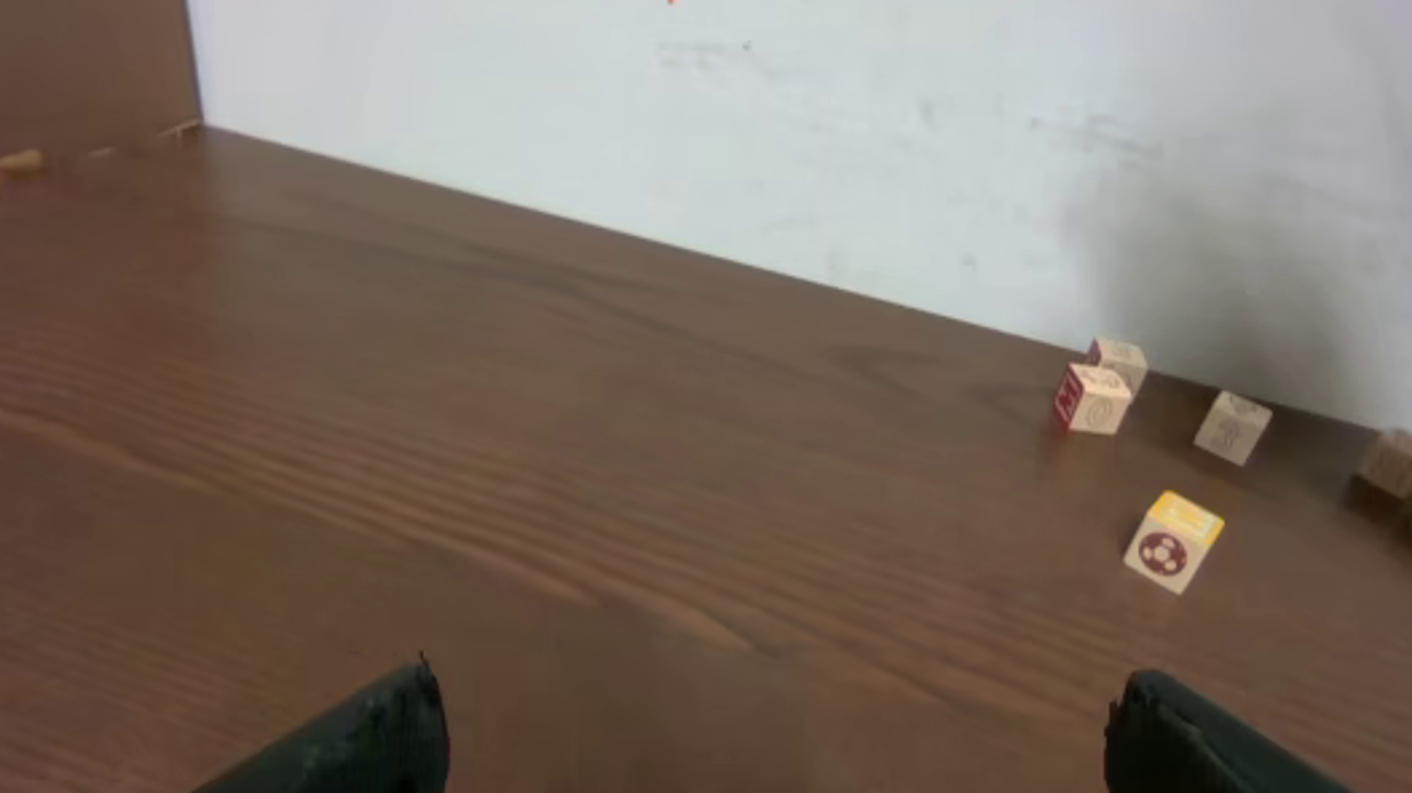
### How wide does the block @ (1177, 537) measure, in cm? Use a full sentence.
The estimated width of the block @ (1177, 537) is 3.2 centimeters.

